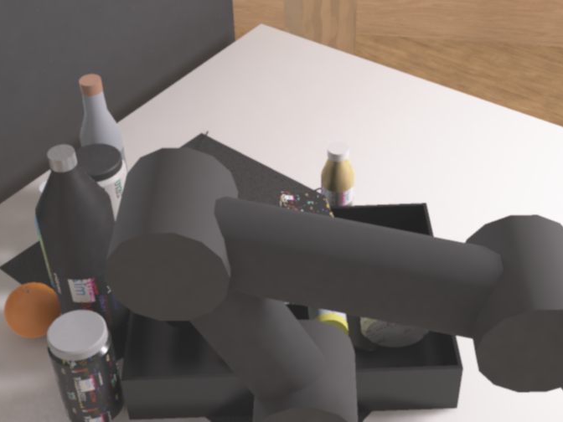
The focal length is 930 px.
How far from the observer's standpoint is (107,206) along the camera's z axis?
42.22 inches

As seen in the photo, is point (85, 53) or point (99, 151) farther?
point (85, 53)

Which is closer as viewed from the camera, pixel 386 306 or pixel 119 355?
pixel 386 306

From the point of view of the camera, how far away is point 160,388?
109.2 cm

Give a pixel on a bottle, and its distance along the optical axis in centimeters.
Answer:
[80, 242], 105.9 centimeters

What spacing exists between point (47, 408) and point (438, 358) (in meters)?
0.496

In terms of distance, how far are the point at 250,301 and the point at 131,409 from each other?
393 mm

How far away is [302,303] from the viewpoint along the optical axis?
0.758 meters

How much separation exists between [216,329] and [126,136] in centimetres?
83.9

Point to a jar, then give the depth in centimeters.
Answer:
[85, 367], 104.8 centimeters

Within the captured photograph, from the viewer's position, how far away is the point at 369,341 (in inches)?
47.30

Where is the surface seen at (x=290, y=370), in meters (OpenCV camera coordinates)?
(0.008, 0.145, 0.842)

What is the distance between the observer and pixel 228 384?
1.091m

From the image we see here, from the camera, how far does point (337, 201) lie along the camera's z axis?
1319 mm

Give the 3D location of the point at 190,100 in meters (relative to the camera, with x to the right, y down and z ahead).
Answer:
(-0.162, -0.197, 1.657)

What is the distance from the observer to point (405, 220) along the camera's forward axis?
52.13 inches

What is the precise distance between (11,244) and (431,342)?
2.075ft

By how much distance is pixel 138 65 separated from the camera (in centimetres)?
172.6
